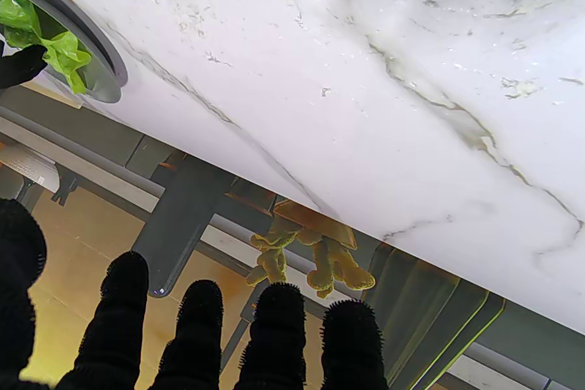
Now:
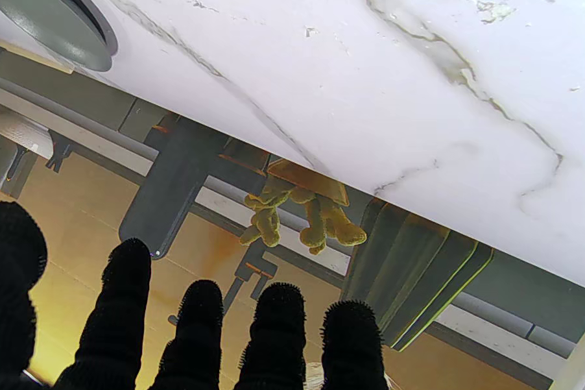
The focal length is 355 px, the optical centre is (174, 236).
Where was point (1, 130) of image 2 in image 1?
[8, 161]
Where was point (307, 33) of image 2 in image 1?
[323, 92]
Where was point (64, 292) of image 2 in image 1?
[66, 329]
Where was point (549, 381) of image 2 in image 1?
out of view
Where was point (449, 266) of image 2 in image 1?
[460, 315]
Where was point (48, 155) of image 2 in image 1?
[54, 188]
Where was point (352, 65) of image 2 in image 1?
[367, 124]
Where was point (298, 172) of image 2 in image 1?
[305, 214]
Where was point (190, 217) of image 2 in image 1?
[195, 255]
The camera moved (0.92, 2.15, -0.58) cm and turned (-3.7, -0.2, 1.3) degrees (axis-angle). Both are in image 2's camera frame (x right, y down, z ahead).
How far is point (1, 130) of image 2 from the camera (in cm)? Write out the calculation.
In image 1: (8, 161)
Lens distortion: small
With the camera's turn undone = (8, 161) rotated by (3.7, 0.2, -1.3) degrees = (5, 141)
Parallax in y = 141 - 130 = 11 px
Pixels from centre = 141 - 236 = -95 px
Depth = (focal length × move down - pixels from centre × move ahead) / parallax = (355 × 2.15 - (-95) × (-0.58)) / 11 = (763.25 - 55.1) / 11 = 708.15 / 11 = 64.4 cm
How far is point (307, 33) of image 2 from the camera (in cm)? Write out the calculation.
In image 1: (323, 92)
Lens distortion: small
With the camera's turn undone = (323, 92) rotated by (3.7, 0.2, -1.3) degrees = (325, 61)
Parallax in y = 61 - 33 = 28 px
Pixels from centre = 61 - 236 = -175 px
Depth = (focal length × move down - pixels from centre × move ahead) / parallax = (355 × 2.15 - (-175) × (-0.58)) / 28 = (763.25 - 101.5) / 28 = 661.75 / 28 = 23.6 cm
